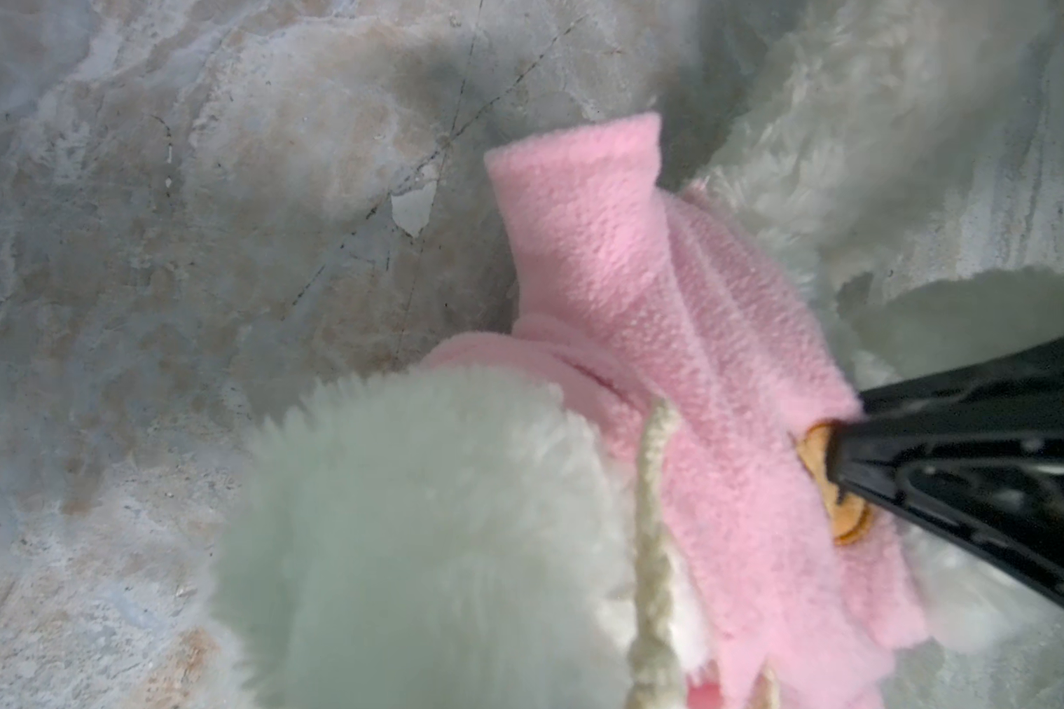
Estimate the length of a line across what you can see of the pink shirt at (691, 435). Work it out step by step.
Real span ≈ 15.7 cm
Opposite edges: (486, 160), (877, 685)
Apparent span = √((877 − 486)² + (685 − 160)²) = 655 px
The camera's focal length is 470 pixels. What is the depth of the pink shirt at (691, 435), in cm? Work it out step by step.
Distance from the camera = focal length × real span ÷ apparent span = 470 × 15.7 ÷ 655 = 11.3 cm
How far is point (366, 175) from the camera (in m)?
0.169
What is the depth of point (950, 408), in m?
0.101
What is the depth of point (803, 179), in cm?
14.3
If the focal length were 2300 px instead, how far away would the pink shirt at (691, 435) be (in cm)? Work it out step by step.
Distance from the camera = focal length × real span ÷ apparent span = 2300 × 15.7 ÷ 655 = 55.1 cm
